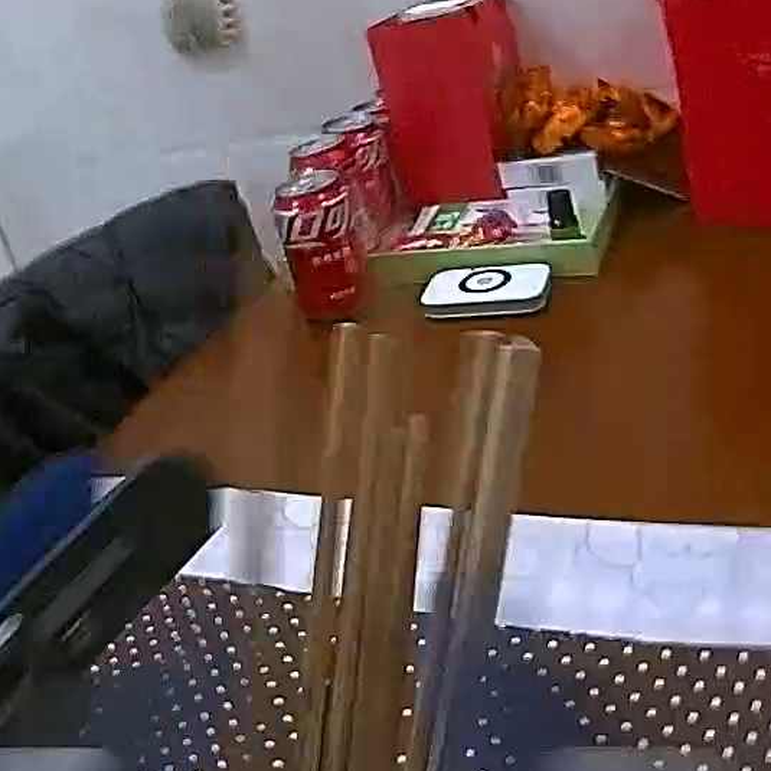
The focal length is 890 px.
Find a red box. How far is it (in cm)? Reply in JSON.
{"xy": [446, 56], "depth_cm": 78.3}
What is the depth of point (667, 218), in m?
0.73
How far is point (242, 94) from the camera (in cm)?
105.0
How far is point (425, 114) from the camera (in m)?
0.81
